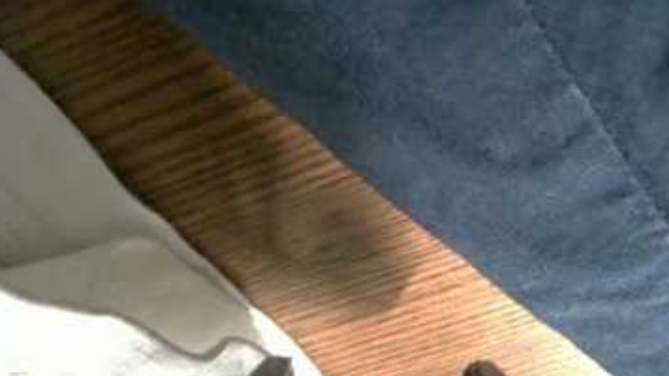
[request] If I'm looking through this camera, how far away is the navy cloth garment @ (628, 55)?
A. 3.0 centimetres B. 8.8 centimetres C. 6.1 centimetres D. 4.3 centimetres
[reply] C
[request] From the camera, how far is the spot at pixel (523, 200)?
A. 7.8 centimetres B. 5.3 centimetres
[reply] A
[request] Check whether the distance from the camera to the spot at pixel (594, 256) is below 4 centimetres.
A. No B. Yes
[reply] A
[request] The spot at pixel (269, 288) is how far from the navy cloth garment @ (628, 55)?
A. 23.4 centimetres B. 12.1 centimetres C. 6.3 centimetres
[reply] C
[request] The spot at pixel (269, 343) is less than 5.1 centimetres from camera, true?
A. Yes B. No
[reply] B
